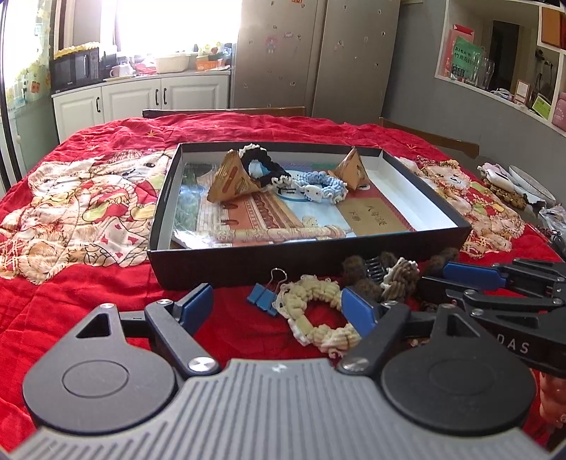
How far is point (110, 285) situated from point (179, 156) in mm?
196

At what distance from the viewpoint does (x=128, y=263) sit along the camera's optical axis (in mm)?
204

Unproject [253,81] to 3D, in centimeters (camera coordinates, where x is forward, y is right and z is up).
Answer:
(124.3, -14.4, 76.0)

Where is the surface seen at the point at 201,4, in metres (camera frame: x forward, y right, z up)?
(1.445, -0.613, 1.721)

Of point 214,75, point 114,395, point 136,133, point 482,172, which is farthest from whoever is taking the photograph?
point 214,75

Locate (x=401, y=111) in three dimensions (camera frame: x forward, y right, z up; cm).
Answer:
(137.6, 73.8, 69.2)

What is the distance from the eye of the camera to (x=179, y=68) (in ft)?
4.870

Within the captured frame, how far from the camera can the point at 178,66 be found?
1.468 meters

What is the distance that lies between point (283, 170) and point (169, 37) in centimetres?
207.0

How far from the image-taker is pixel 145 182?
314mm

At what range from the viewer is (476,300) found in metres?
0.121

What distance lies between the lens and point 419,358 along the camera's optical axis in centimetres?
5.7

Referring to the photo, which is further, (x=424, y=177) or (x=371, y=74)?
(x=371, y=74)

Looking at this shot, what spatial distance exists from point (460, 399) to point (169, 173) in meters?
0.291

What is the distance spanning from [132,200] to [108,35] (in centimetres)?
217.9

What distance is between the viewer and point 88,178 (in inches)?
12.47

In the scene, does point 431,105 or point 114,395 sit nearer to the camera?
point 114,395

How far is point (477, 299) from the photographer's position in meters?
0.121

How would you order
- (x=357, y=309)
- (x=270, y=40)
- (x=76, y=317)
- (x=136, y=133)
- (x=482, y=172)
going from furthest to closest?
1. (x=270, y=40)
2. (x=482, y=172)
3. (x=136, y=133)
4. (x=76, y=317)
5. (x=357, y=309)

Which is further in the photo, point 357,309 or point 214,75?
point 214,75

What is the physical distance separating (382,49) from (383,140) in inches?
43.95

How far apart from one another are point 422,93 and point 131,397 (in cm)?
160.1

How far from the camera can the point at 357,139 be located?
0.548m
